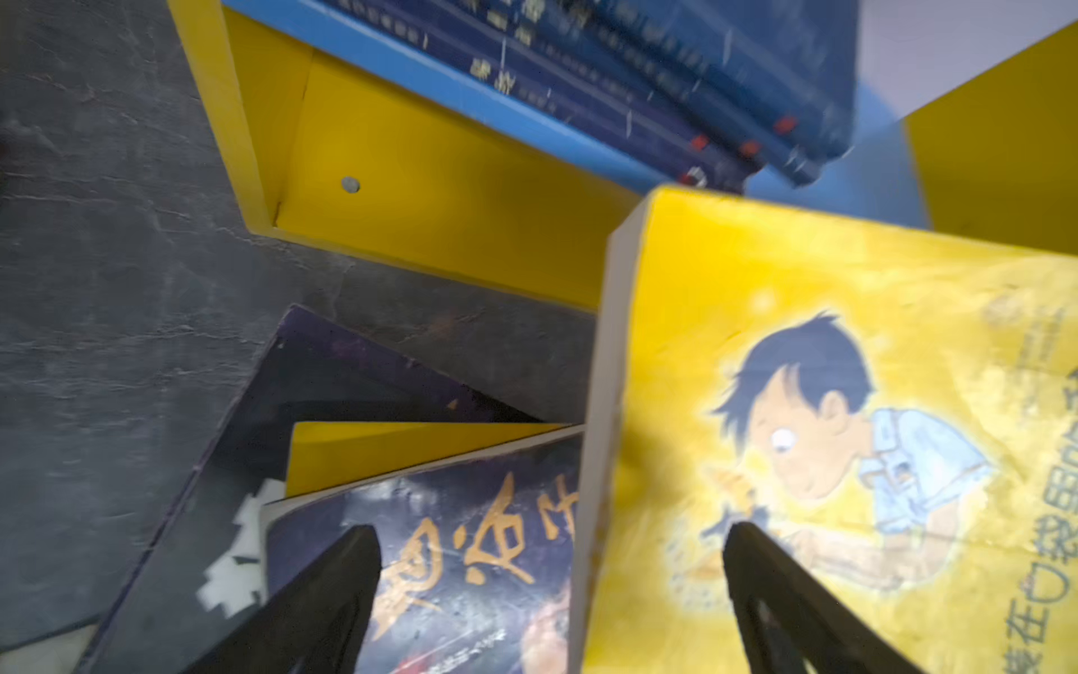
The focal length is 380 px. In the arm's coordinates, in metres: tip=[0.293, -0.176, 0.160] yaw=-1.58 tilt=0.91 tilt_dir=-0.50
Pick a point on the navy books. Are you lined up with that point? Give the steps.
Navy books: pixel (671, 76)
Going straight down, the gripper lands at: (444, 515)
Error right in the picture ≈ 0.022 m
Error up in the picture ≈ 0.120 m
Picture right, in the arm's axes = (cos(yaw), sin(yaw)) = (cos(-1.58), sin(-1.58)) = (-0.009, -1.000)
Picture up, in the arm's axes = (-sin(yaw), cos(yaw)) = (1.000, -0.009)
Move = error right × picture right + error up × picture up = 0.022 × (-0.009, -1.000) + 0.120 × (1.000, -0.009) = (0.120, -0.023) m
Goal = tip + move = (0.293, -0.176) + (0.120, -0.023) = (0.413, -0.199) m
Distance to move = √(0.120² + (-0.023)²) = 0.122 m
Lined up (within 0.02 m)? 0.122 ≥ 0.02, so no
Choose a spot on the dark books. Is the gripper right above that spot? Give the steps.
Dark books: pixel (466, 560)
Going straight down, the gripper lands at: (444, 515)
Error right in the picture ≈ 0.012 m
Error up in the picture ≈ -0.017 m
Picture right, in the arm's axes = (cos(yaw), sin(yaw)) = (cos(-1.58), sin(-1.58)) = (-0.009, -1.000)
Picture up, in the arm's axes = (-sin(yaw), cos(yaw)) = (1.000, -0.009)
Move = error right × picture right + error up × picture up = 0.012 × (-0.009, -1.000) + (-0.017) × (1.000, -0.009) = (-0.017, -0.012) m
Goal = tip + move = (0.293, -0.176) + (-0.017, -0.012) = (0.276, -0.188) m
Distance to move = √((-0.017)² + (-0.012)²) = 0.021 m
Lined up (within 0.02 m)? 0.021 ≥ 0.02, so no
